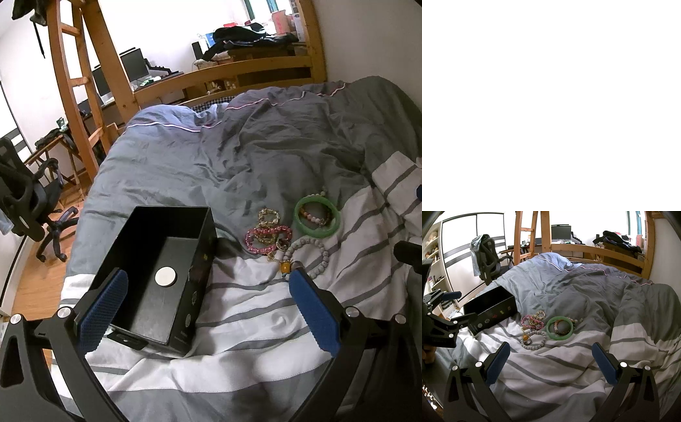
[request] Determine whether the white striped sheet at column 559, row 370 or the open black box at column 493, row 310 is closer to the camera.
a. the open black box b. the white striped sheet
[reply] b.
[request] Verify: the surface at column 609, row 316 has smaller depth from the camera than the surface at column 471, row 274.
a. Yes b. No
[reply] a.
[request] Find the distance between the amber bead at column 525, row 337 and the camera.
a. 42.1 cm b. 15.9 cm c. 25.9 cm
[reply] c.
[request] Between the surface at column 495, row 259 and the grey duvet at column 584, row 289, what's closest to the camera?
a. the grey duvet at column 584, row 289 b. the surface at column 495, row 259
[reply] a.
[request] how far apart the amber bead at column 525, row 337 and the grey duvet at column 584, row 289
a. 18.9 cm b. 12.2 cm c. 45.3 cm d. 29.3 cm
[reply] d.
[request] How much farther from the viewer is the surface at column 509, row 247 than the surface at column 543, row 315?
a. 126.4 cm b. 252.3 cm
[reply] a.
